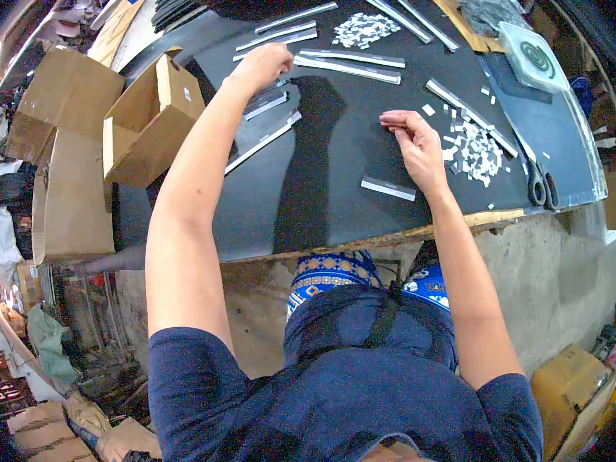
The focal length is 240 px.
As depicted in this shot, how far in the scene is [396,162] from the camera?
1.094 feet

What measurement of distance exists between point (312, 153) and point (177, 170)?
21.7cm

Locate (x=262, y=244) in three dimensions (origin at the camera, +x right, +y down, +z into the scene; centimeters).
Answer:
(-7.6, 2.2, 38.6)

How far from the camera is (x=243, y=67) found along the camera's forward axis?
0.27 metres

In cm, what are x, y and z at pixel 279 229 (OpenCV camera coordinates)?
(-4.6, -0.3, 37.8)

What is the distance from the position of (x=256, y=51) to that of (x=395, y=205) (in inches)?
12.56

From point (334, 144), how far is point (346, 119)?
49 millimetres

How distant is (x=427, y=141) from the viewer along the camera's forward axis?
26.7cm

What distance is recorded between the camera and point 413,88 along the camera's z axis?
0.33 metres

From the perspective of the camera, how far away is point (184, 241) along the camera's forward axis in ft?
0.70

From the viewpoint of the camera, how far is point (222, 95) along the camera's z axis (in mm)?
262

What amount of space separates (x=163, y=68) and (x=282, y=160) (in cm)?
33.1

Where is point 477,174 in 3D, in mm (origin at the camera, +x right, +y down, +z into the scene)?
(272, -89, 298)

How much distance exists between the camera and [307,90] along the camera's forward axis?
0.38 metres

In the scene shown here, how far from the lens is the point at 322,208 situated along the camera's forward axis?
1.202 ft

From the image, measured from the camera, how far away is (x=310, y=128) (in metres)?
0.37
